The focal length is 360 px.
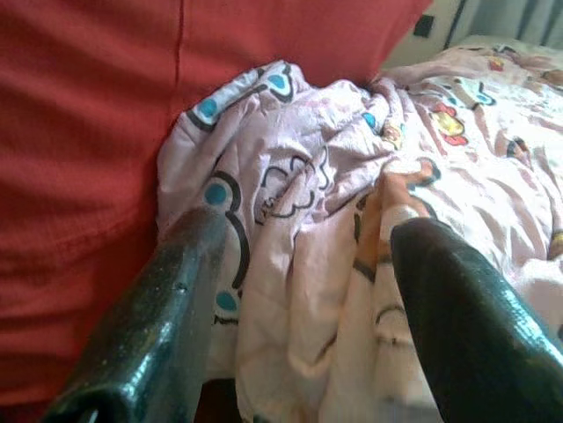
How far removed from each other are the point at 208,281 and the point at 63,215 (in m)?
0.334

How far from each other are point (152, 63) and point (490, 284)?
0.331 metres

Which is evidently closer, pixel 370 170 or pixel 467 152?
pixel 370 170

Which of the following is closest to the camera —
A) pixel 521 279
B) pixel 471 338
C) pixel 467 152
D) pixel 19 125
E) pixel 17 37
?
pixel 471 338

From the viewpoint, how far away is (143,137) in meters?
0.382

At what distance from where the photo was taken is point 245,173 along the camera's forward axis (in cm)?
42.5

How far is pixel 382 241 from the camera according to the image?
34.1 centimetres

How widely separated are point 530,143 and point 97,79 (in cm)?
71.0

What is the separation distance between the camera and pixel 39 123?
10.70 inches

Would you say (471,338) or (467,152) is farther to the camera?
(467,152)

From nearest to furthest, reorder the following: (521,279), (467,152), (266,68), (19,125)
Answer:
(19,125), (521,279), (266,68), (467,152)

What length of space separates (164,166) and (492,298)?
416mm

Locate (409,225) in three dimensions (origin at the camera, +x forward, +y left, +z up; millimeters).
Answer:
(96, -34, -4)

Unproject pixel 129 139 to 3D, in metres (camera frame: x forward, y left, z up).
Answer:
(0.364, 0.157, 0.072)

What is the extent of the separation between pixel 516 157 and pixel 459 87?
0.280m

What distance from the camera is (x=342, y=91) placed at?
0.560 m

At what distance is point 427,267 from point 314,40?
0.540 m

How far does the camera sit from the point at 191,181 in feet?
1.419

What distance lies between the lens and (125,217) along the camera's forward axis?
1.384 feet

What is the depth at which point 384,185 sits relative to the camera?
390mm

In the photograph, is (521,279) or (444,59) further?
(444,59)

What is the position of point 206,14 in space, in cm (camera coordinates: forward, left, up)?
(33.4, 7.2, 18.4)

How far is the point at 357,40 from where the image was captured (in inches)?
25.03
